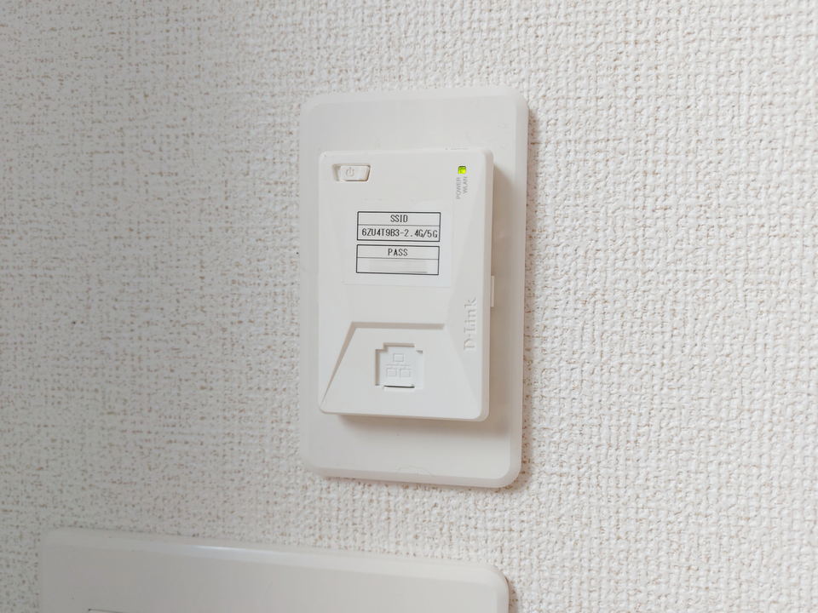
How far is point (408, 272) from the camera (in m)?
0.159
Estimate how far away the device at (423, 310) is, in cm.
16.6
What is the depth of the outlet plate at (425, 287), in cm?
16.6
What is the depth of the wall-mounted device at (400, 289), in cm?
16.6
